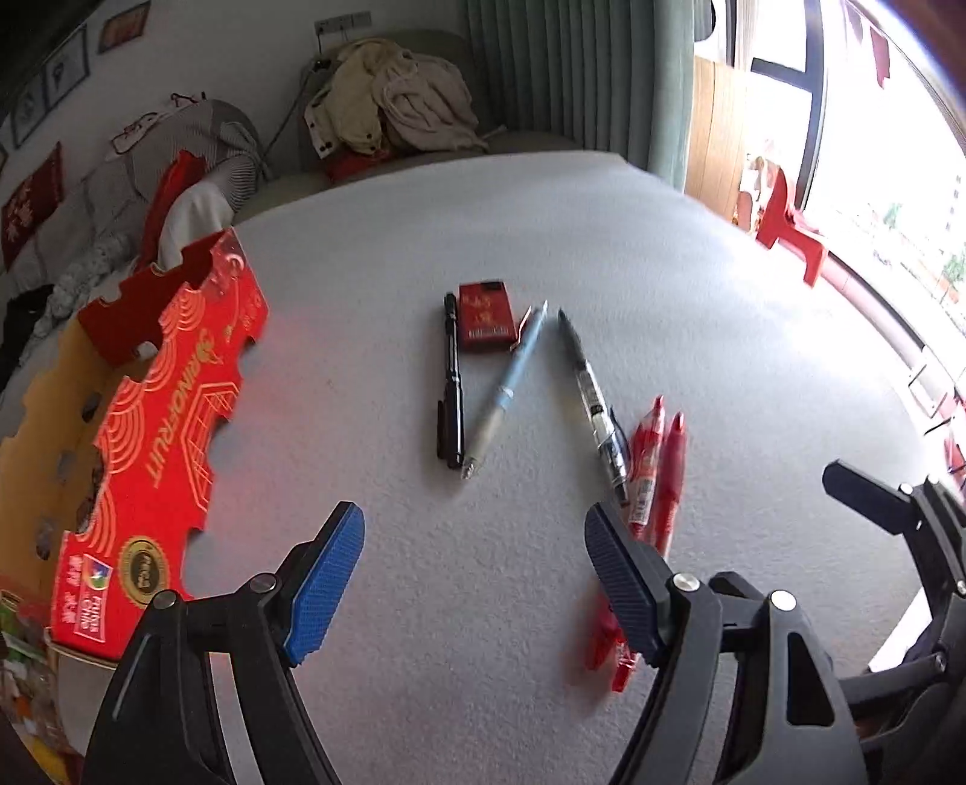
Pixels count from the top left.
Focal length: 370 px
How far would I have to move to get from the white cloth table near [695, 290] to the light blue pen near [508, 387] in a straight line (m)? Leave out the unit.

0.201

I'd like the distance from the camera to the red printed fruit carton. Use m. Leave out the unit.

0.151

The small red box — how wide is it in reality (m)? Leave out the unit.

0.034

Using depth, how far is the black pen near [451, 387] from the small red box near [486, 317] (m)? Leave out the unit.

0.059

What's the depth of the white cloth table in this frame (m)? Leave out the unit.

0.261

